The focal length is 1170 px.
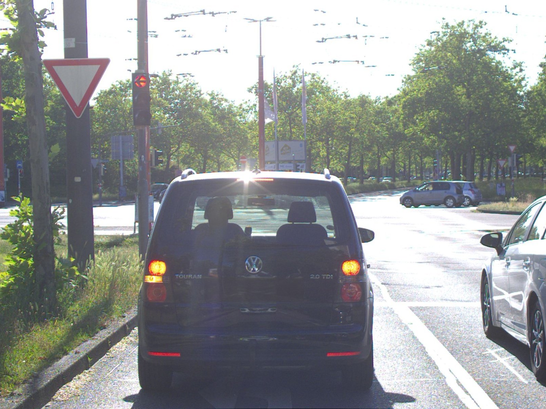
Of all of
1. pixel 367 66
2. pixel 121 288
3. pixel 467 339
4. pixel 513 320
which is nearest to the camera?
pixel 513 320

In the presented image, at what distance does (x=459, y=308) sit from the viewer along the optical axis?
14636 millimetres

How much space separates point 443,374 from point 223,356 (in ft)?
7.83

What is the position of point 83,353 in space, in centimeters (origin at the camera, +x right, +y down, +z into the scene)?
(-157, 123, 972)

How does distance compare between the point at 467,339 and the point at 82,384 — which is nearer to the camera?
the point at 82,384

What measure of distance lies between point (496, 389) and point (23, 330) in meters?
4.24

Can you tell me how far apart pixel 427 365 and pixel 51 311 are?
13.4ft

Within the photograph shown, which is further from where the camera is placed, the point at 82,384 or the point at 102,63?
the point at 102,63

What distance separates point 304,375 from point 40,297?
4471mm

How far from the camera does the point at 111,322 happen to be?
37.4 ft

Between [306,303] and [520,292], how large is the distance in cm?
296

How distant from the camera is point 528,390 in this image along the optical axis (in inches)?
344

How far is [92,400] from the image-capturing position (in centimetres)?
837

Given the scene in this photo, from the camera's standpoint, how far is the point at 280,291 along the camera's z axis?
8036mm

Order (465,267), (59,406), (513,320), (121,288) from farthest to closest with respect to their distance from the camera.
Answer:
(465,267) → (121,288) → (513,320) → (59,406)

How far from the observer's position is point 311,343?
7.93 meters

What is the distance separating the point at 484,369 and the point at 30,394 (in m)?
3.77

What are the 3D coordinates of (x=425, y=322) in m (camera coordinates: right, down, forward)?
(1.69, 1.31, 12.96)

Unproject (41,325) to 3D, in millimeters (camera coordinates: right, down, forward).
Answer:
(-2205, 1143, 11162)

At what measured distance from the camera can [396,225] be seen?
42.2 meters

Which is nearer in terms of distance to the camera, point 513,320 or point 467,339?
point 513,320

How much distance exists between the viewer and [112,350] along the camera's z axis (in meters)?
10.4

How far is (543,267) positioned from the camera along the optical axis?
9.17 metres
